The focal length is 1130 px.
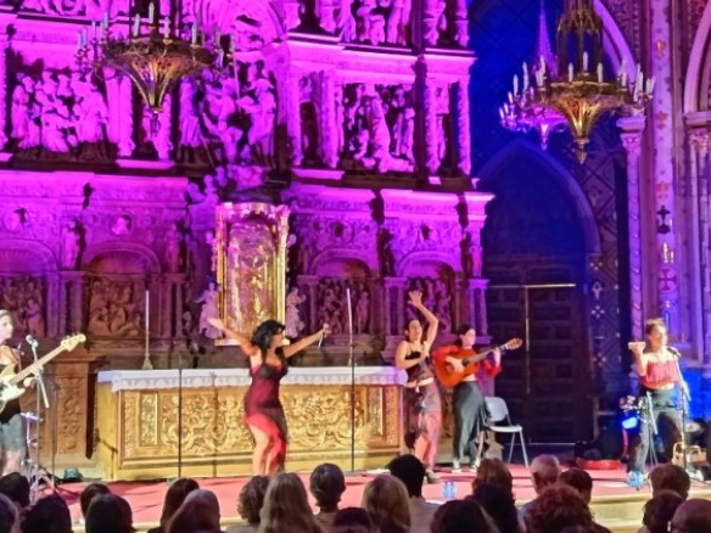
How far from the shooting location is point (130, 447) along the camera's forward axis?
11570 millimetres

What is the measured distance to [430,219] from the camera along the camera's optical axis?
14154 millimetres

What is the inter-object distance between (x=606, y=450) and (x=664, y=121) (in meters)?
4.42

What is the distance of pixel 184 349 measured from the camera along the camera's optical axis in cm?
1281

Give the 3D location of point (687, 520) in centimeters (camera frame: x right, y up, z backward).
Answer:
(121, -93, -411)

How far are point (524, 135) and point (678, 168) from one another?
326cm

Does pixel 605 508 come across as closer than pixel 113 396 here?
Yes

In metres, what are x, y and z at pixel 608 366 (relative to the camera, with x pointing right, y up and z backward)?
(3.75, -1.49, -16.71)

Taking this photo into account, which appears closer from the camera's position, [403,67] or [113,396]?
[113,396]

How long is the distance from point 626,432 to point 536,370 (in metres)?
4.40

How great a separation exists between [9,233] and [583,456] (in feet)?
23.3

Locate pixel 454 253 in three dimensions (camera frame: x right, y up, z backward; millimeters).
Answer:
(1252, 161, -14239)

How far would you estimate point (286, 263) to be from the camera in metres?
13.1

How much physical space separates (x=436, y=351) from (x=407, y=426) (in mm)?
1672

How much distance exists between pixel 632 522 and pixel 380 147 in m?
6.24

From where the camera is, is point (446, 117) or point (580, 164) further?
point (580, 164)

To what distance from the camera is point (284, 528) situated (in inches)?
186

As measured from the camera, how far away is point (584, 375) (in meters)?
17.0

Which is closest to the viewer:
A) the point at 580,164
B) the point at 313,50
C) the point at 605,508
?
the point at 605,508

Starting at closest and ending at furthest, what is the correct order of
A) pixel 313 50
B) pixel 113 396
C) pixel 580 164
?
1. pixel 113 396
2. pixel 313 50
3. pixel 580 164

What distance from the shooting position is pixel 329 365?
13.3 metres

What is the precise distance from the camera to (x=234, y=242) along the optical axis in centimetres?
1254

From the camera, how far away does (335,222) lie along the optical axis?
13698 mm
